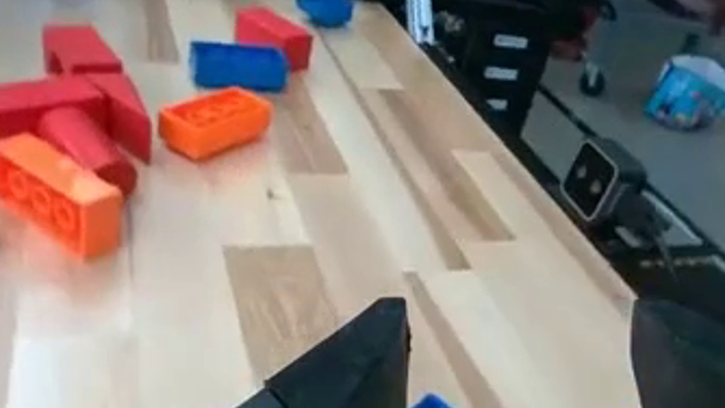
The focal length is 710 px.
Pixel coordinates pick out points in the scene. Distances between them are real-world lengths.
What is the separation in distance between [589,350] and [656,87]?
3.690 meters

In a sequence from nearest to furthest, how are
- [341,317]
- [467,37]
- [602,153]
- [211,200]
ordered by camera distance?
[341,317] → [211,200] → [602,153] → [467,37]

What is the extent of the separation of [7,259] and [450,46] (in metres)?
0.641

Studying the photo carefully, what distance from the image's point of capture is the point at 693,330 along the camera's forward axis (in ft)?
0.284

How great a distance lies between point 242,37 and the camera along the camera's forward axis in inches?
23.14

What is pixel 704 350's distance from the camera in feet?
0.262

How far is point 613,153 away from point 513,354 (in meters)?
0.172

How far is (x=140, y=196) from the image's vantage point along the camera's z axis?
0.394 meters

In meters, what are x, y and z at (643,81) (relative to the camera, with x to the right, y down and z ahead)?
(1.686, -0.736, 4.041)

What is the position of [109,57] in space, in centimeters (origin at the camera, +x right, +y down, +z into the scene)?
(-15.5, -9.1, 46.1)

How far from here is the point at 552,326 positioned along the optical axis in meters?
0.364

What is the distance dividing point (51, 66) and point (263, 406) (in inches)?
18.35

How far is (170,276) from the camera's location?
0.344 m

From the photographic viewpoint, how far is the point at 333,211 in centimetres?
41.9

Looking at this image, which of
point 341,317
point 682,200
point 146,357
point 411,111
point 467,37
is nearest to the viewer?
point 146,357

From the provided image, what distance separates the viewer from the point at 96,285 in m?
0.331

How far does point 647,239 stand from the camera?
435 mm

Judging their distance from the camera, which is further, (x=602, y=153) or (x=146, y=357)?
(x=602, y=153)

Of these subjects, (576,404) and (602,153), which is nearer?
(576,404)

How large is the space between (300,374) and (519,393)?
261 mm

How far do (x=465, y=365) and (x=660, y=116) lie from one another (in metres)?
3.618

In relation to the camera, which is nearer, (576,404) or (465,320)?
(576,404)

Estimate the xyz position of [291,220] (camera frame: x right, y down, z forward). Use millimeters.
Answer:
(-38, 9, 404)
